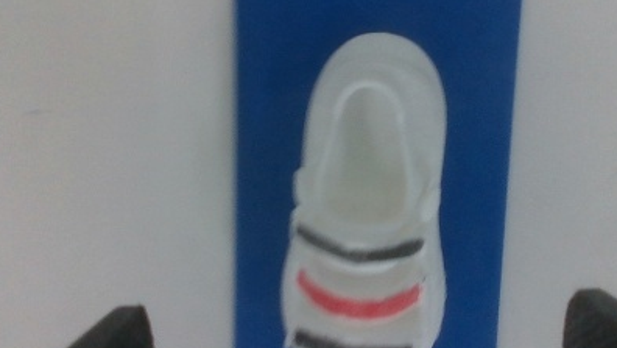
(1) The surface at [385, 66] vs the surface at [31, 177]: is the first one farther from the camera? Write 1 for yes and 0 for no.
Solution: 0
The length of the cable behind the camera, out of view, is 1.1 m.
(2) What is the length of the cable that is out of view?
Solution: The cable is 1.1 m long.
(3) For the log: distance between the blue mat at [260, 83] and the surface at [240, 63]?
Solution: 0.010 m
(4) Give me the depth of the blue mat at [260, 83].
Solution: 0.247 m
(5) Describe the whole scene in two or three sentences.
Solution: A white, shoe-shaped object with dark and red stripes lies on a blue strip, seen slightly blurred. The strip runs from top to bottom between plain pale areas. Dark tips, probably the gripper's fingers, show at the lower left and lower right edges.
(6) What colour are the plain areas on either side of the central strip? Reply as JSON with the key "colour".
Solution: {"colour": "light grey"}
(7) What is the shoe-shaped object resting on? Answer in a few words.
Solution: A flat, upright-running strip
